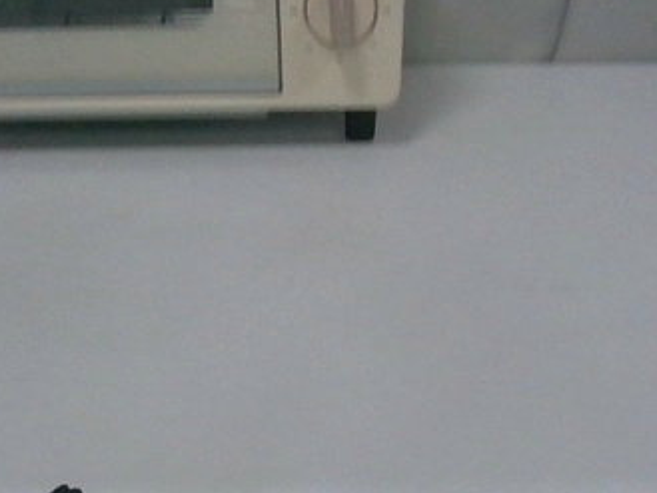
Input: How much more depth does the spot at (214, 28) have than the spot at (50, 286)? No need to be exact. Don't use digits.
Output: four inches
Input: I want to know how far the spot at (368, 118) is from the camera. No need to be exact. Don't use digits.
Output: twenty-one inches
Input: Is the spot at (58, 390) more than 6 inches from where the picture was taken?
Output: yes
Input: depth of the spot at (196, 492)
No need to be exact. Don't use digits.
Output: ten inches
